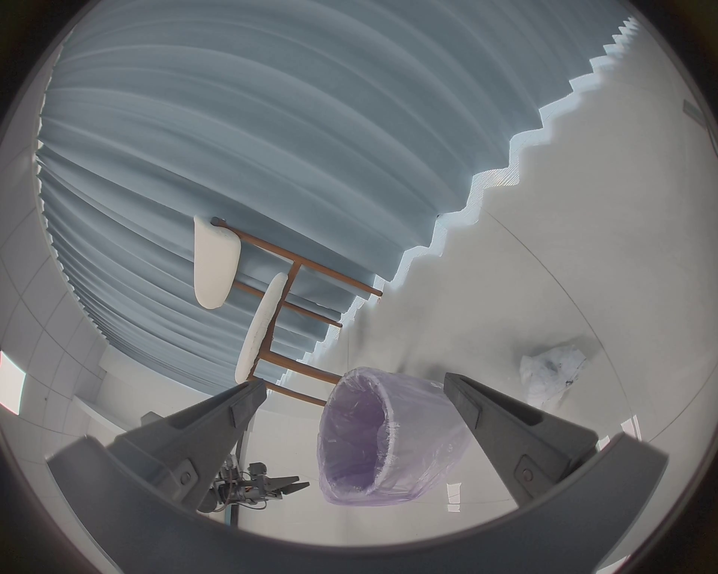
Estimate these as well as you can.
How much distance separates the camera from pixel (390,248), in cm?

About 76.4 centimeters.

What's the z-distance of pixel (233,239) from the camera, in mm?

About 556 millimeters.

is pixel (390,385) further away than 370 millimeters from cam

No.

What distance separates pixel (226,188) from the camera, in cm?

About 50.5 centimeters.

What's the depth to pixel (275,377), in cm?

About 169.8 centimeters.

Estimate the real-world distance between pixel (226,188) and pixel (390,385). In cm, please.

About 70.2 centimeters.

